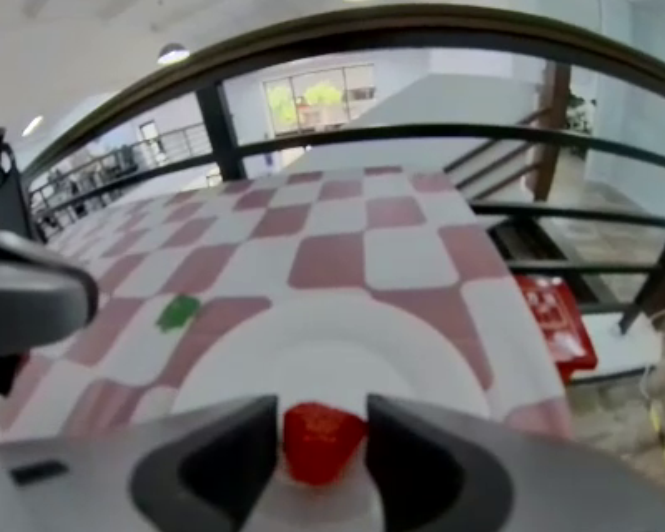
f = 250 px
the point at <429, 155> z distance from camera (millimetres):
1847
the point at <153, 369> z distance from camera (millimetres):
144
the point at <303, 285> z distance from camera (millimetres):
198
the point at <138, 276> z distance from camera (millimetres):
246
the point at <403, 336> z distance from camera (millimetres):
140
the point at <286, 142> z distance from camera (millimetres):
532
